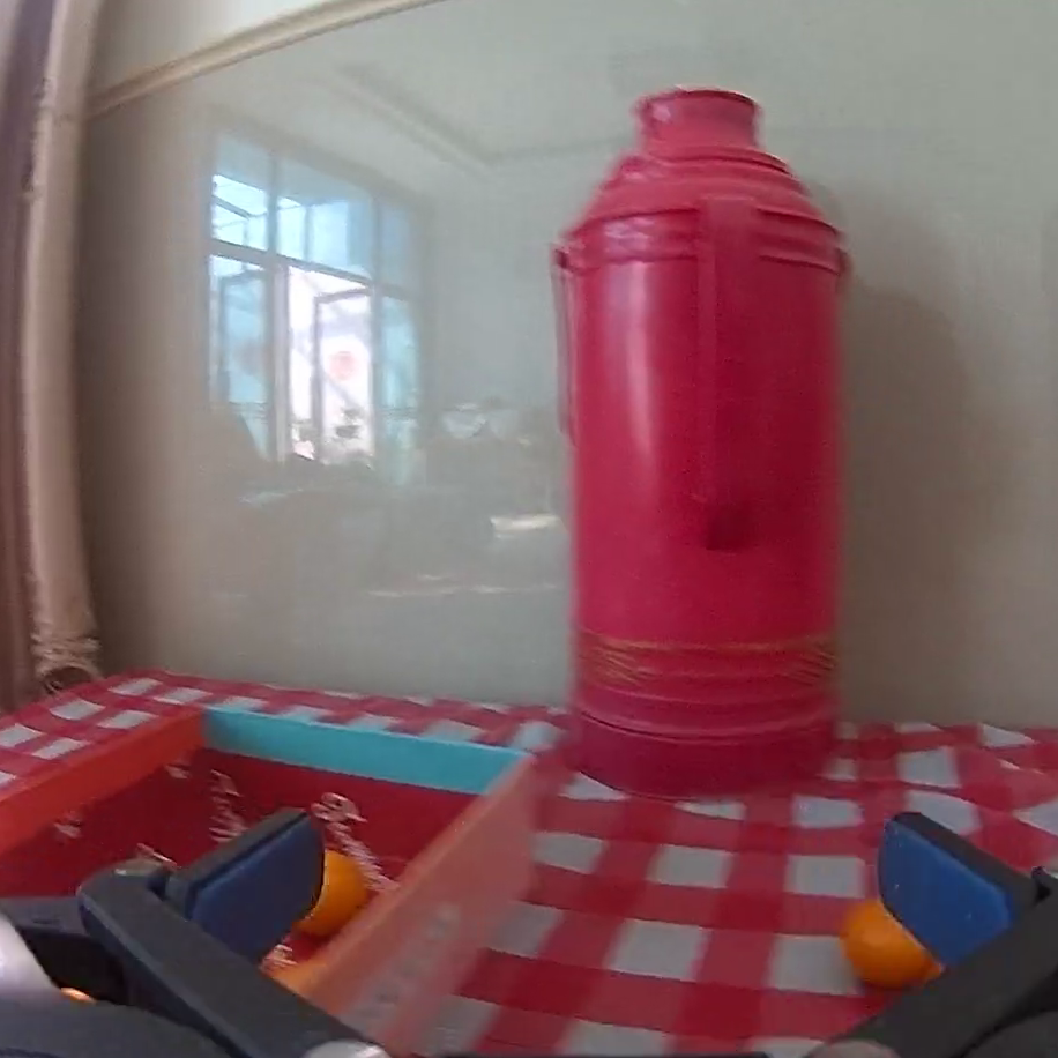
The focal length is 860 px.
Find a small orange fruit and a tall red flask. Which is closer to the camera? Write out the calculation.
Small orange fruit: at (885, 954), depth ≈ 25.0 cm
Tall red flask: at (698, 272), depth ≈ 36.5 cm
Compare the depths: 25.0 < 36.5
Closer to the camera: small orange fruit
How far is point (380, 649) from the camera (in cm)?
63.3
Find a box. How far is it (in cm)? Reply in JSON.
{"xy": [365, 788], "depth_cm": 35.1}
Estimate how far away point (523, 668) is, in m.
0.60
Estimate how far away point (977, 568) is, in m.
0.51
